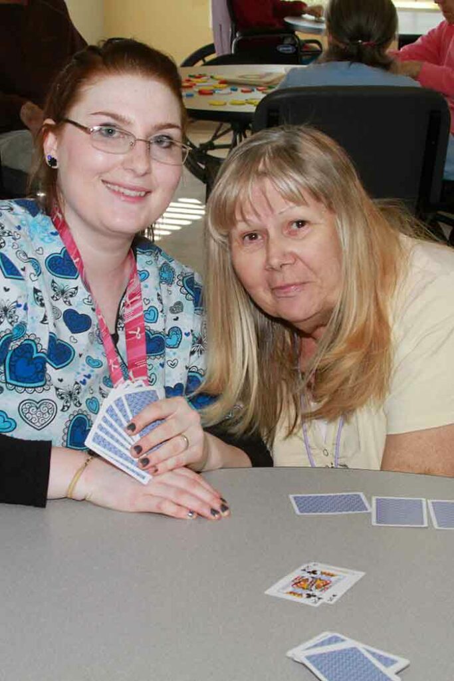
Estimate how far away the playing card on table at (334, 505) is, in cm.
142.5
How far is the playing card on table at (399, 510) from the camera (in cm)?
140.0
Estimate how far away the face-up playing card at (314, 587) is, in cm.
119.7
